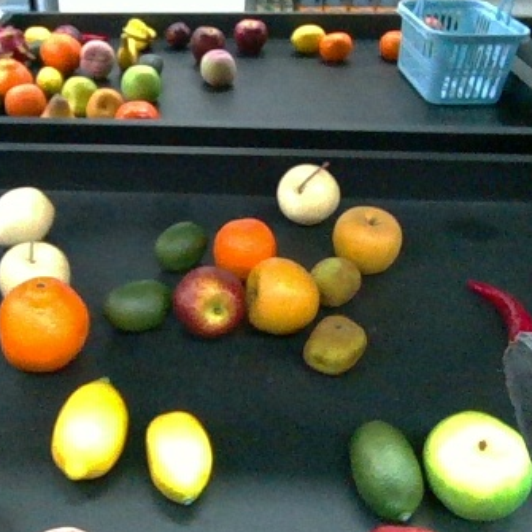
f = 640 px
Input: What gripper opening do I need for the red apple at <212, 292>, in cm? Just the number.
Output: 7.8
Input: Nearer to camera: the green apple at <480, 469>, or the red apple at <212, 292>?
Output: green apple
